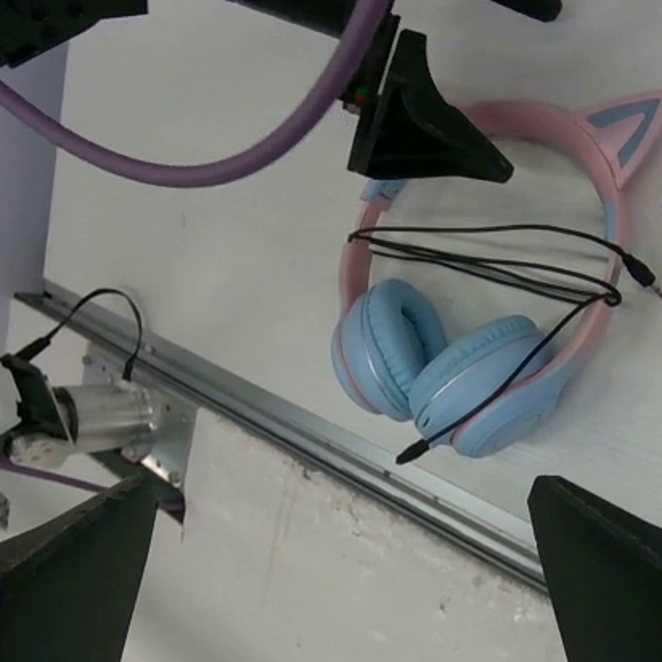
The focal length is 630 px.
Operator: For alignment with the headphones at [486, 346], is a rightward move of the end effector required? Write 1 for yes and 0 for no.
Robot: 1
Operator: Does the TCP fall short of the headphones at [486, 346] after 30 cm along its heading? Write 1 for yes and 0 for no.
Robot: 0
